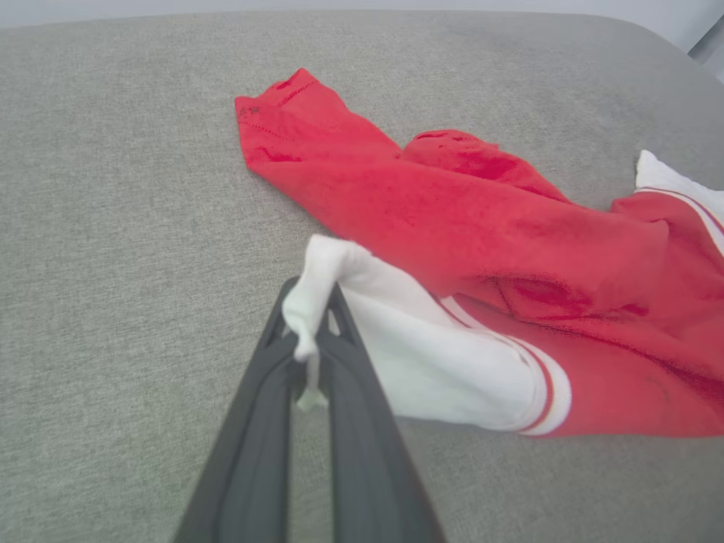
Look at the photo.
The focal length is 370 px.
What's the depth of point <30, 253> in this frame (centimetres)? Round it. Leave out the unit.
16
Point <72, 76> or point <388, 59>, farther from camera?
point <388, 59>
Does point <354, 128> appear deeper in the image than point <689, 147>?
No.
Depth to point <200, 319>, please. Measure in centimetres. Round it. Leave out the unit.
17
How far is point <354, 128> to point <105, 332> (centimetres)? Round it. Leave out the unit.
18
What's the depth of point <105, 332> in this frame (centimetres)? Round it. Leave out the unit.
16
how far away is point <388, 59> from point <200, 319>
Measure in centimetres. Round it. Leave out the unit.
26
